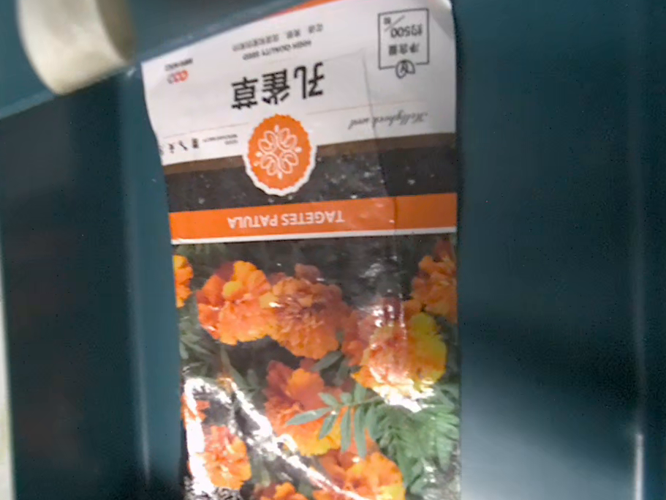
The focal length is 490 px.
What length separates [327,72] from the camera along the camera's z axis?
162 mm

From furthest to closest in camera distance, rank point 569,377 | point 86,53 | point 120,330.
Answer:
1. point 120,330
2. point 569,377
3. point 86,53

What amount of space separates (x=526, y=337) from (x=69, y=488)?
0.160 metres

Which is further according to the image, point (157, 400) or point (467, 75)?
point (157, 400)

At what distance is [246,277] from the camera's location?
0.172 metres

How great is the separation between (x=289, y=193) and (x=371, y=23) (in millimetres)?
55

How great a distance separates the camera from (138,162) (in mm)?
193

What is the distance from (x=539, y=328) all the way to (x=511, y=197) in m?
0.037

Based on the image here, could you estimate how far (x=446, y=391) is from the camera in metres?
0.159

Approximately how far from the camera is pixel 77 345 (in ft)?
0.548

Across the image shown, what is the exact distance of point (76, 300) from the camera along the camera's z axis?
16.8 cm

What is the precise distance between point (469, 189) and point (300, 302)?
0.206 ft

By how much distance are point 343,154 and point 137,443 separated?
0.445ft

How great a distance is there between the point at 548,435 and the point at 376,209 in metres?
0.080

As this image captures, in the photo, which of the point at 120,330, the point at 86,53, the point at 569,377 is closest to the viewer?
the point at 86,53

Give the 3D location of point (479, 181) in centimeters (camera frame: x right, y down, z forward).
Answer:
(4.3, -1.9, 15.8)

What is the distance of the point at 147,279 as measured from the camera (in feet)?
0.629

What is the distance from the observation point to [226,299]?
0.175 metres

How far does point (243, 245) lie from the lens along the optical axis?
17.2cm

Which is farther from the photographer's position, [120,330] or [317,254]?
[120,330]

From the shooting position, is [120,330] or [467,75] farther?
[120,330]

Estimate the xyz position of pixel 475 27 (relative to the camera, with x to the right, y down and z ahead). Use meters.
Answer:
(0.041, -0.061, 0.158)

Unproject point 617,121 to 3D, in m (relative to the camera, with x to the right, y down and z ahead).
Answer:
(0.076, -0.032, 0.148)
